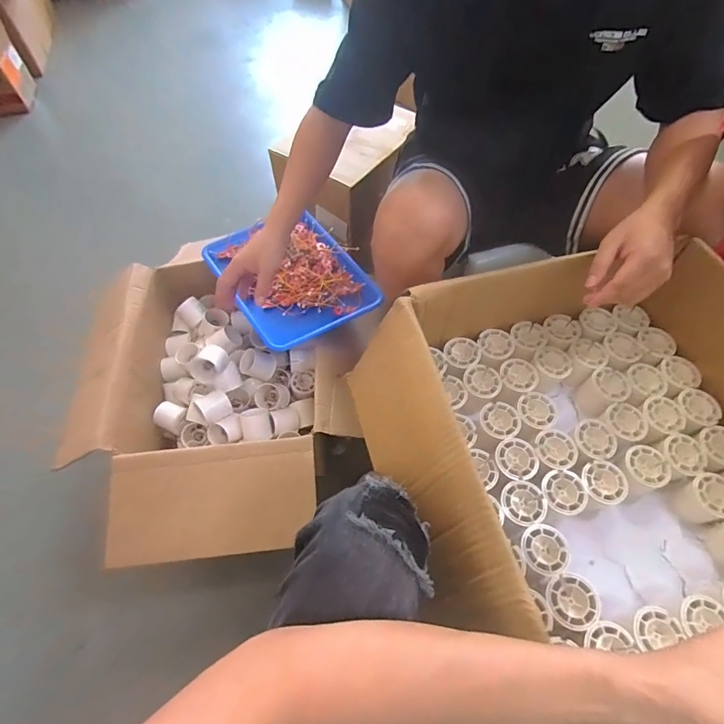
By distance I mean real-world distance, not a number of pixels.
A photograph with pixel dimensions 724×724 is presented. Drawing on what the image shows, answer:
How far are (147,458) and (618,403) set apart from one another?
0.699 m

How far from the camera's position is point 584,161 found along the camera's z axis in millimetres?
759

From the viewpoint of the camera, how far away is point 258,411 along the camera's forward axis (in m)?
0.790

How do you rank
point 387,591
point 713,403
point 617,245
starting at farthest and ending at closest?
point 713,403, point 617,245, point 387,591

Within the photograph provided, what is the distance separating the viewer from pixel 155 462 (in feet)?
2.161

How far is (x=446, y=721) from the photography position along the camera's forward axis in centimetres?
27.0

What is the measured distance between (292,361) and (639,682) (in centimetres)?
71.3

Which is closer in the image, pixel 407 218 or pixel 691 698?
pixel 691 698

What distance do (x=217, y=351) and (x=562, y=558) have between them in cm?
62.2

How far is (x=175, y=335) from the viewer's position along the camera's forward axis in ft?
3.094

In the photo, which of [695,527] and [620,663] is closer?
[620,663]

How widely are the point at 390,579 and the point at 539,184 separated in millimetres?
776

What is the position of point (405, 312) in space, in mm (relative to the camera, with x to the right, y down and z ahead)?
(53, -60, 520)

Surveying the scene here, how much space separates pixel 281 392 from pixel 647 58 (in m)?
0.787

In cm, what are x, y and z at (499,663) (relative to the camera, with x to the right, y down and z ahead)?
(8.8, 19.3, 27.2)

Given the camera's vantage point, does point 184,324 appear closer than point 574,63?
No

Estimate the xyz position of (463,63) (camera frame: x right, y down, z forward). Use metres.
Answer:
(0.175, -0.514, 0.730)

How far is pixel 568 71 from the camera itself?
70.0cm

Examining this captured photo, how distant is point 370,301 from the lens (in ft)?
2.749

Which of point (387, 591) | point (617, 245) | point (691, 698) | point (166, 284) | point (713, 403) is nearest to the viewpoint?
point (691, 698)

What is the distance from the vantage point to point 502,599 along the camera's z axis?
14.41 inches

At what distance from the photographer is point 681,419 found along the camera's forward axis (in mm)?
579

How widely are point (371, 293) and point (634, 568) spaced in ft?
1.965
